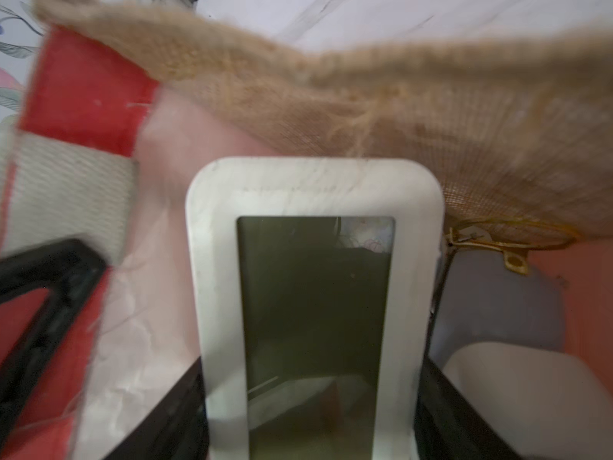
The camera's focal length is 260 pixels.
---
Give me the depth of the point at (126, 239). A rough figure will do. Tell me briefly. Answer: I'd estimate 104 mm.
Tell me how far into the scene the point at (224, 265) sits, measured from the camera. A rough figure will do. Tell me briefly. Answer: It's roughly 66 mm from the lens.
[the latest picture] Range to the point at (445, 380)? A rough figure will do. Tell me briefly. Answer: The point at (445, 380) sits about 80 mm away.
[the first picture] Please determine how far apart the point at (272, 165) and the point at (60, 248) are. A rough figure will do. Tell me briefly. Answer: The distance is about 72 mm.
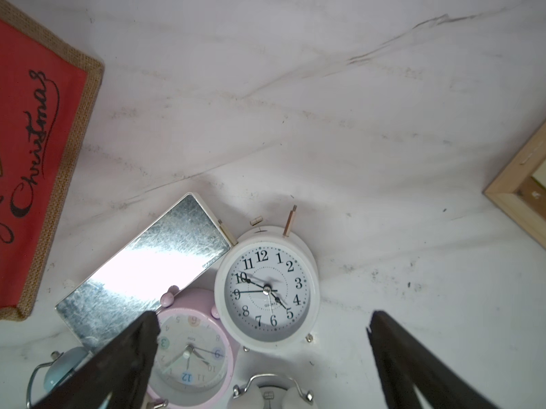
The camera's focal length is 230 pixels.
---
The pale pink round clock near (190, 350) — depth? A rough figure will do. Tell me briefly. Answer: 203 mm, roughly.
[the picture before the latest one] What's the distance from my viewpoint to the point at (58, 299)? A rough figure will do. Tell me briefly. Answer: The depth is 75 mm.
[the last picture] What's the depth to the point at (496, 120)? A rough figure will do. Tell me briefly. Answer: The point at (496, 120) sits about 213 mm away.
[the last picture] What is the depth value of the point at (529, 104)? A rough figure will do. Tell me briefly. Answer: Approximately 212 mm.
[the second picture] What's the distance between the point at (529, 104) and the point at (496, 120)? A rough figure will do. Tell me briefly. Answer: About 30 mm apart.
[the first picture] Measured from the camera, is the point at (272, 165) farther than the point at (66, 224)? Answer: no
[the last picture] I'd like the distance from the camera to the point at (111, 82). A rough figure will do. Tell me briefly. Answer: Its depth is about 213 mm.
